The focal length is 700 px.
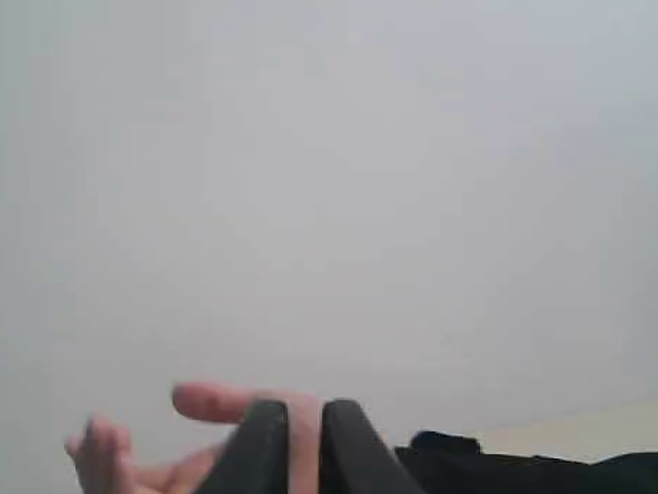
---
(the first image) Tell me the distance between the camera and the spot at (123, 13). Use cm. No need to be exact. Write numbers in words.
Sixty-three centimetres

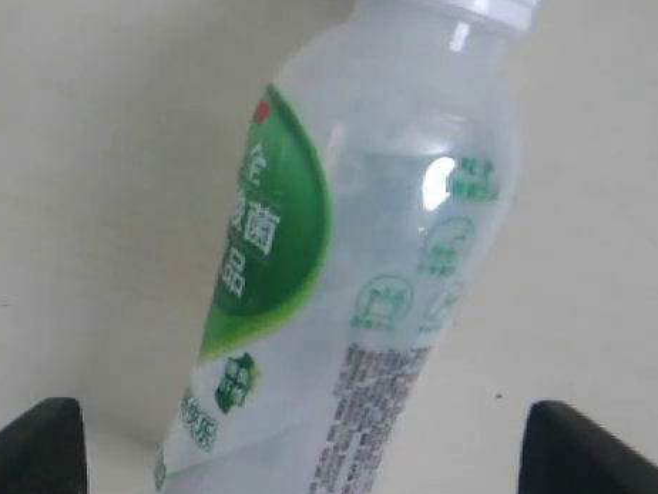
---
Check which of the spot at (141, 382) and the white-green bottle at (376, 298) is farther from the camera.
The spot at (141, 382)

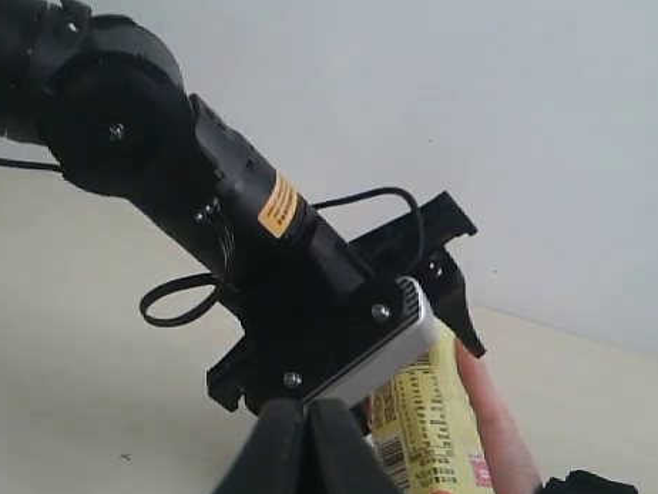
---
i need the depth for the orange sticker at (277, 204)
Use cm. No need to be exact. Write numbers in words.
Thirty-one centimetres

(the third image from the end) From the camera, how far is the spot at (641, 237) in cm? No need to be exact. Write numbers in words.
Sixty-eight centimetres

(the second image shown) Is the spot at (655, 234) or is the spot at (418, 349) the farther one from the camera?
The spot at (655, 234)

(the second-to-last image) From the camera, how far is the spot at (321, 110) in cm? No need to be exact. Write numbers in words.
Fourteen centimetres

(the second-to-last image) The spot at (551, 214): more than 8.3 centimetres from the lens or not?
Yes

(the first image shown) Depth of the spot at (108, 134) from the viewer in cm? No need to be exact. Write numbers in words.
Sixty-five centimetres

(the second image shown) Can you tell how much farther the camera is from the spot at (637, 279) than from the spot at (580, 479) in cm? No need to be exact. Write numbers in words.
Ten centimetres

